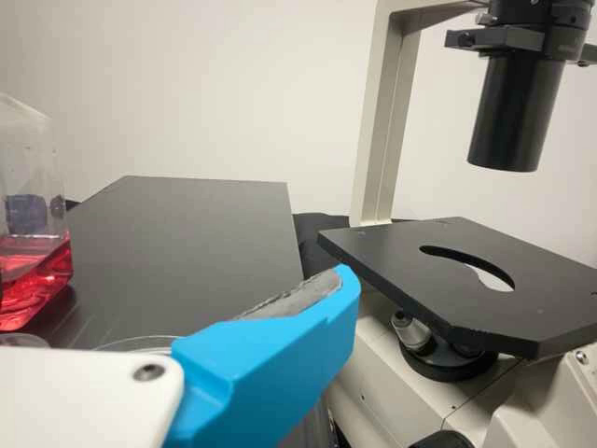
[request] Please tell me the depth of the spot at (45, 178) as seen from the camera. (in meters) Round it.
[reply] About 0.27 m.
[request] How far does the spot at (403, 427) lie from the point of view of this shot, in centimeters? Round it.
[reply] About 34 cm.
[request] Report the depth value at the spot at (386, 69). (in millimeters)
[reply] About 396 mm.
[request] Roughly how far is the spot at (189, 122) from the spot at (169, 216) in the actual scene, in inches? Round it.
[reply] About 24 in.
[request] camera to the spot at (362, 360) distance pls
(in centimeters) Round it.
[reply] About 39 cm.
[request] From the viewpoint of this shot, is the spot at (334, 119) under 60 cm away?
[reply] No.
